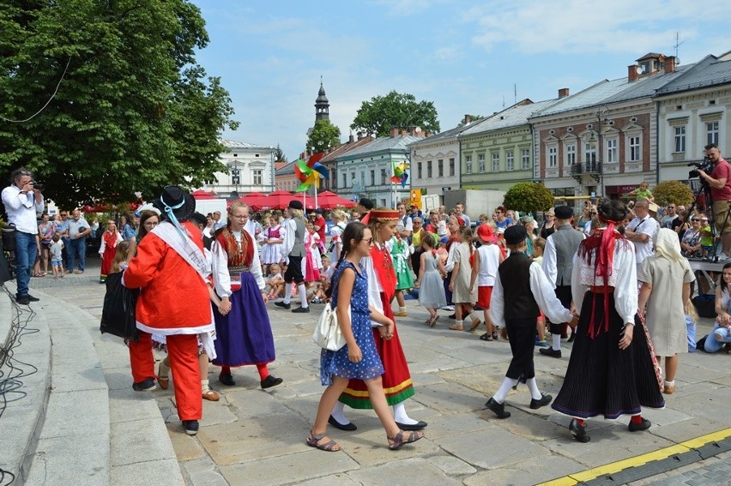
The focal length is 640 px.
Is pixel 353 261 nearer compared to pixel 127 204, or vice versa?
pixel 353 261

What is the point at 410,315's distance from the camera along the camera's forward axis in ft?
37.2

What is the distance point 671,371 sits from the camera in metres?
6.23

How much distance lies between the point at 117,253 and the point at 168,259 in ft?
5.89

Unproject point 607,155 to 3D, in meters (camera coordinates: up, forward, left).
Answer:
(6.20, 45.22, -17.12)

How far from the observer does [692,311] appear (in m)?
7.00

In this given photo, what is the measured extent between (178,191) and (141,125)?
1784 cm

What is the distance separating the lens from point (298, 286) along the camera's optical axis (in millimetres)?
11938

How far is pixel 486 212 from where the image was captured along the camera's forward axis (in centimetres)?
4100

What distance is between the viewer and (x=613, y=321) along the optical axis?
494cm

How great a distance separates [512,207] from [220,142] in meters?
19.2

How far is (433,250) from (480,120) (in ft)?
172

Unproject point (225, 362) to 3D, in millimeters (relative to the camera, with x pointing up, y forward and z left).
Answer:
(-1161, 6211, 1366)

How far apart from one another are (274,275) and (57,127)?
10867 mm

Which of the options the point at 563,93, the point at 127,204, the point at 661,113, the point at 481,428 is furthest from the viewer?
the point at 563,93

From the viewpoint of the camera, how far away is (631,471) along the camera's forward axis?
4391mm

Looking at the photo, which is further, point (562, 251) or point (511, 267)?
point (562, 251)

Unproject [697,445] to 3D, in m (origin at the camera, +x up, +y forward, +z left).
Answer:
(-1.54, 4.86, -2.53)

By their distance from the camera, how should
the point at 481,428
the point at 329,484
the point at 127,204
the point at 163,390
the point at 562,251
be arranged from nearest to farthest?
the point at 329,484, the point at 481,428, the point at 163,390, the point at 562,251, the point at 127,204

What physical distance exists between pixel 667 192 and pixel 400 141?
46.4 metres

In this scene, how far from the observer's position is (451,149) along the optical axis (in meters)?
61.3

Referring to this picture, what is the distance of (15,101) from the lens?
20453 millimetres
